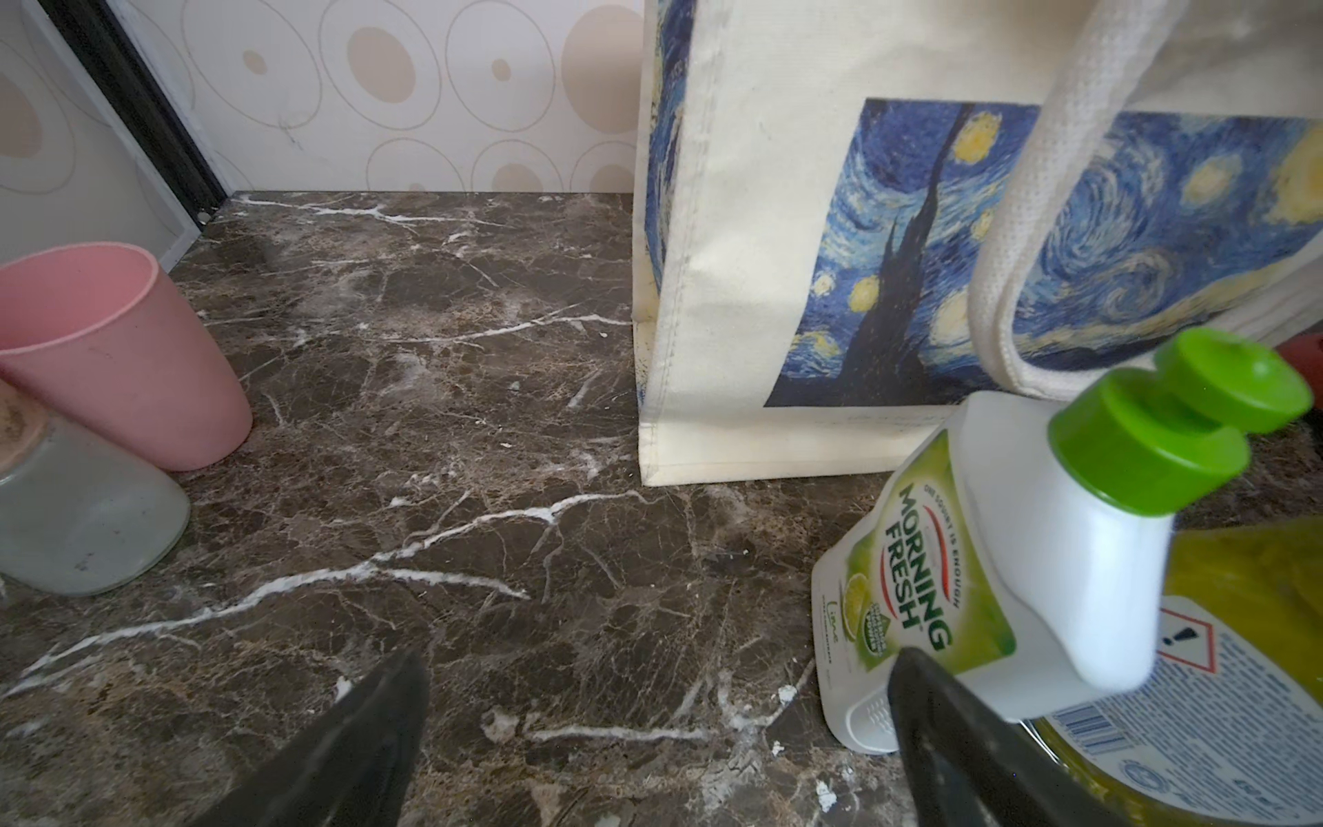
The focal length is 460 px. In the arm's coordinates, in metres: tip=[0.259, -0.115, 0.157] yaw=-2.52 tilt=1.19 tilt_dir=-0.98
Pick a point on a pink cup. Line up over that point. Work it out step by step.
Pink cup: at (107, 349)
Spot straight below the gripper: (627, 767)
Error right in the image ≈ -0.246 m
Error up in the image ≈ 0.134 m
Image right, in the arm's axes = (cos(yaw), sin(yaw)) = (cos(-2.52), sin(-2.52)) = (-0.813, -0.582)
Image up, in the arm's axes = (-sin(yaw), cos(yaw)) = (0.582, -0.813)
Move = error right × image right + error up × image up = -0.246 × (-0.813, -0.582) + 0.134 × (0.582, -0.813) = (0.278, 0.034) m
Goal = tip + move = (0.259, -0.115) + (0.278, 0.034) = (0.537, -0.081) m
Length of the move = √(0.278² + 0.034²) = 0.280 m
Lined up before the move (within 0.02 m)? 0.280 ≥ 0.02, so no
